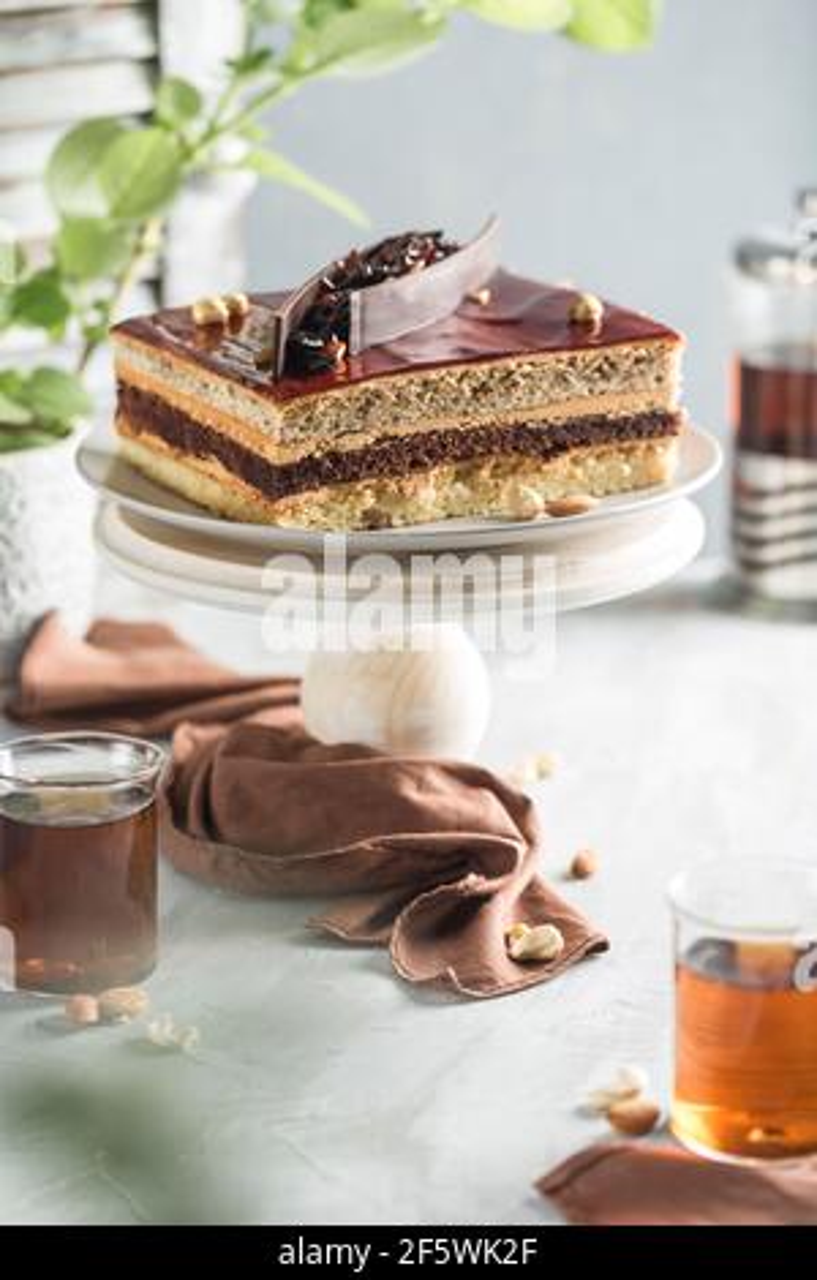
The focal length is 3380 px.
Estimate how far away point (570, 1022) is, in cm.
120.7
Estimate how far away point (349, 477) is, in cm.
129.4
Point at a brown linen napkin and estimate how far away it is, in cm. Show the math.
Position in the image: (371, 848)
Edges: (175, 761), (605, 946)
Apparent span = sqrt((605 - 175)^2 + (946 - 761)^2) = 468 px
Real span ≈ 18.3 cm
Depth = focal length * real span / apparent span = 3380 * 18.3 / 468 = 132.2 cm
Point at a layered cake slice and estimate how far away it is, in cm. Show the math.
Position in the image: (398, 396)
Edges: (121, 401), (676, 390)
Apparent span = sqrt((676 - 121)^2 + (401 - 390)^2) = 555 px
Real span ≈ 21.6 cm
Depth = focal length * real span / apparent span = 3380 * 21.6 / 555 = 131.5 cm
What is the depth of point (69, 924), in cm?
122.6
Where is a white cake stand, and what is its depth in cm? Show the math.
Position in the image: (390, 556)
Edges: (102, 551), (690, 556)
Apparent span = sqrt((690 - 102)^2 + (556 - 551)^2) = 588 px
Real span ≈ 22.4 cm
Depth = focal length * real span / apparent span = 3380 * 22.4 / 588 = 128.8 cm
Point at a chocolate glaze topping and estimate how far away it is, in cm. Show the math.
Position in the image: (412, 352)
Edges: (123, 336), (663, 325)
Apparent span = sqrt((663 - 123)^2 + (336 - 325)^2) = 540 px
Real span ≈ 21.1 cm
Depth = focal length * real span / apparent span = 3380 * 21.1 / 540 = 132.1 cm
